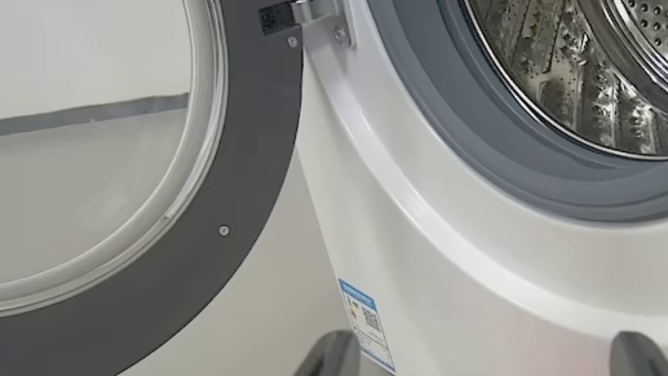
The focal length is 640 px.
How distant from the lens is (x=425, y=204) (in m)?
0.552

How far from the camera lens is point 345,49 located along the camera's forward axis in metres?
0.562

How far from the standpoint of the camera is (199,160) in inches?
20.81

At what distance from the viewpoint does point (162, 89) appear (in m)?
0.512

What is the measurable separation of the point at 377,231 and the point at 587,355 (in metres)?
0.242

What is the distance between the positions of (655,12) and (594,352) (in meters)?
0.475

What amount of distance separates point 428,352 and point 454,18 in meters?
0.316

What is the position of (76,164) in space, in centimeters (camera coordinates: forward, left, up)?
(49.6, 17.8, 1.3)

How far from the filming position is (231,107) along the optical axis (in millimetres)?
533

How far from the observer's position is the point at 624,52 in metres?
0.752

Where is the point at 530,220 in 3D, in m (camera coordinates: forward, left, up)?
(0.456, -0.143, -0.022)

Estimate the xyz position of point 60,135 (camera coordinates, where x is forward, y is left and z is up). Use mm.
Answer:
(487, 184, 33)

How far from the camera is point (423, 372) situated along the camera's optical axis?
65.9cm

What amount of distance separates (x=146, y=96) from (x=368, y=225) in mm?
220

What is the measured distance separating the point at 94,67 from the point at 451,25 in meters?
0.265

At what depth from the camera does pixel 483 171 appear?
1.560 feet

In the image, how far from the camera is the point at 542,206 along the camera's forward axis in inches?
17.17

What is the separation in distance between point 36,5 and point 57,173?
10.8 cm
